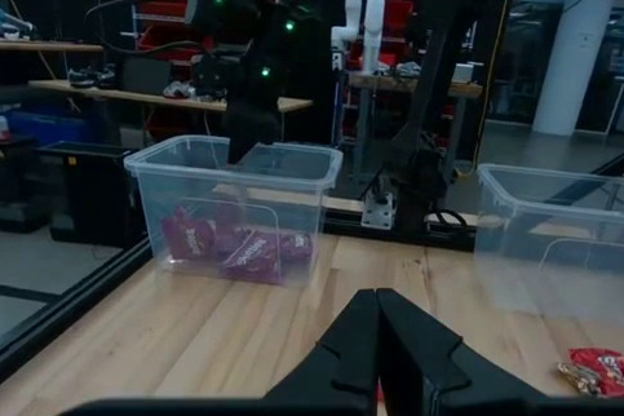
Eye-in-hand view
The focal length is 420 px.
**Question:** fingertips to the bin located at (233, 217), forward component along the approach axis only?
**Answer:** Something like 0.392 meters.

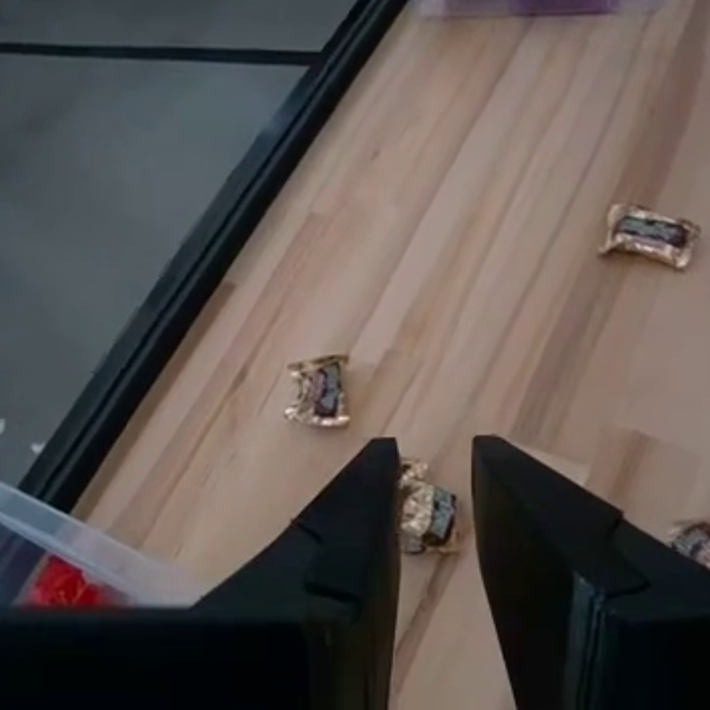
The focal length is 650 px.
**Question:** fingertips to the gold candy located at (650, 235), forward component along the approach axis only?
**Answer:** Something like 0.275 meters.

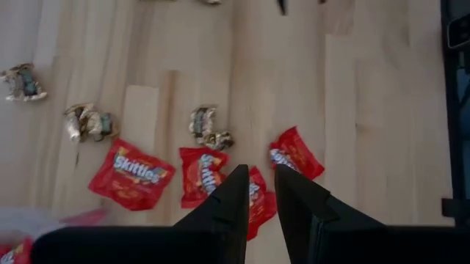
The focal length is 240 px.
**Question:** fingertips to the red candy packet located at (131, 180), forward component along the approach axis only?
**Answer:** Something like 0.153 meters.

